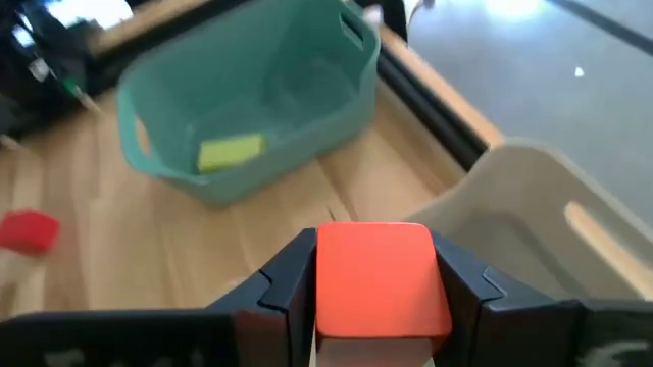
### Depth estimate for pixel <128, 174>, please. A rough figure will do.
about 34 centimeters

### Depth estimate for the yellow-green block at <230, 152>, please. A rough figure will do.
about 30 centimeters

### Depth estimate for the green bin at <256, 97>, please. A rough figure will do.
about 35 centimeters

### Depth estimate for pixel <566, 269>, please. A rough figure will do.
about 19 centimeters

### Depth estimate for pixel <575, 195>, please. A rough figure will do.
about 16 centimeters

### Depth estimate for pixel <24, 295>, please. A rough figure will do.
about 29 centimeters

